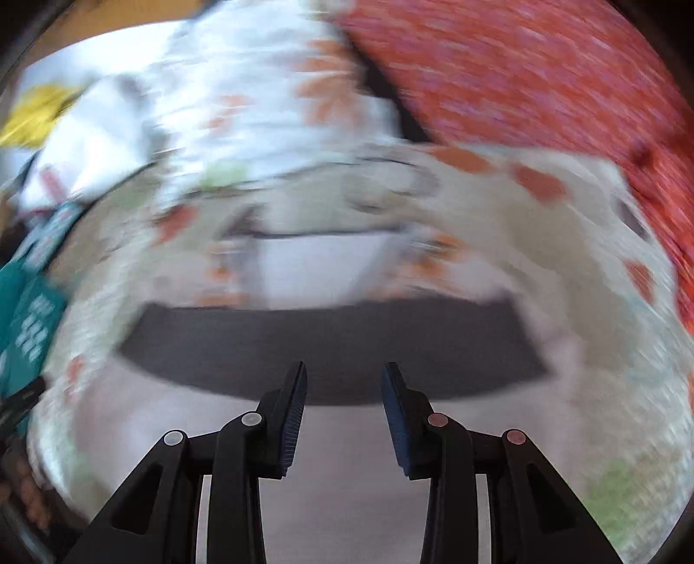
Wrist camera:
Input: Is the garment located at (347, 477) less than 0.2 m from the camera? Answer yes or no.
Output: Yes
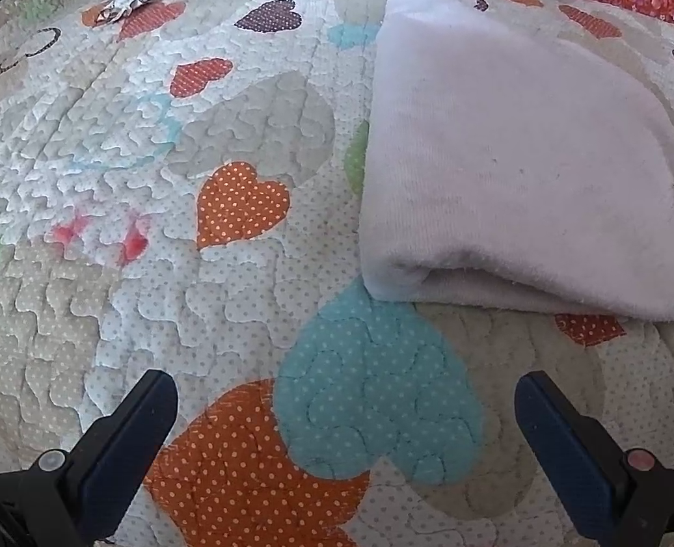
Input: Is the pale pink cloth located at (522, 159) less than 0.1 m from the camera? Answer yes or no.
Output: No
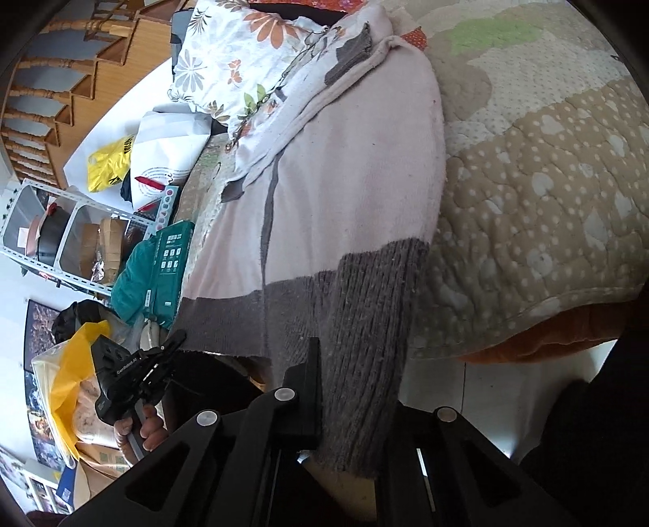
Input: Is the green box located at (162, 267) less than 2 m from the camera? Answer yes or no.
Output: Yes
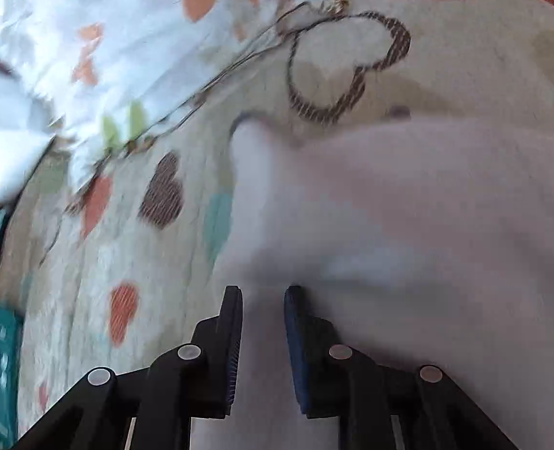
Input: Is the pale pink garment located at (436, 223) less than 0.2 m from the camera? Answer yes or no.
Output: Yes
